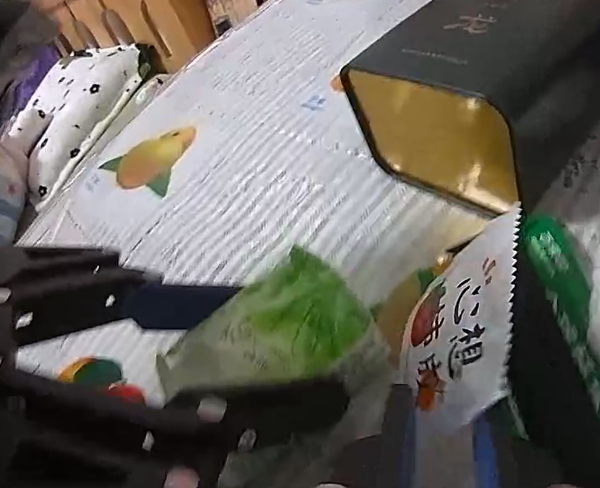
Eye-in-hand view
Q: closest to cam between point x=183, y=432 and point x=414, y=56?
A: point x=183, y=432
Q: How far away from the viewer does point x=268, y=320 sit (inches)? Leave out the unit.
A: 6.6
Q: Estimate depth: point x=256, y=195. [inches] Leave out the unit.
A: 10.3
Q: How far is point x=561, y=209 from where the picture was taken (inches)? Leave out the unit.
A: 7.0
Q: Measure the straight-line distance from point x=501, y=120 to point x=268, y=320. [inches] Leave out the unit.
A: 3.9
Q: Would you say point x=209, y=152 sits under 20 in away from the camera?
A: Yes.
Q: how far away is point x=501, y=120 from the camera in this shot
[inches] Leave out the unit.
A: 5.6
